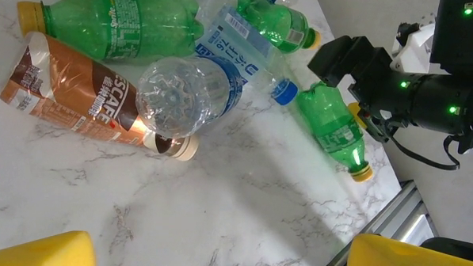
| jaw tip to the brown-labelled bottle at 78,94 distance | 0.179 m |
